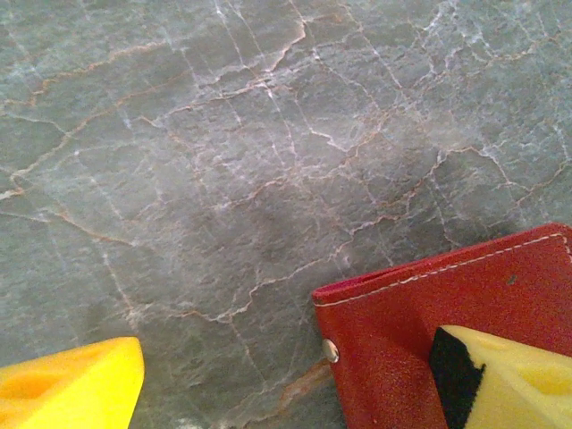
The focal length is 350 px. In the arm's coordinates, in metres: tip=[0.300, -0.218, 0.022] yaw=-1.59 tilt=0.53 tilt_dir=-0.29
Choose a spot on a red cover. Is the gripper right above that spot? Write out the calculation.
Red cover: at (505, 286)
Going straight down, the gripper lands at: (281, 335)
Gap right in the image ≈ 0.062 m
Gap up in the image ≈ 0.014 m
Image right, in the arm's axes = (cos(yaw), sin(yaw)) = (cos(-1.59), sin(-1.59)) = (-0.019, -1.000)
Image up, in the arm's axes = (-sin(yaw), cos(yaw)) = (1.000, -0.019)
Move = gap right × image right + gap up × image up = 0.062 × (-0.019, -1.000) + 0.014 × (1.000, -0.019) = (0.013, -0.062) m
Goal = tip + move = (0.300, -0.218) + (0.013, -0.062) = (0.313, -0.280) m
Distance to move = √(0.013² + (-0.062)²) = 0.063 m
Lined up (within 0.02 m)? 0.063 ≥ 0.02, so no
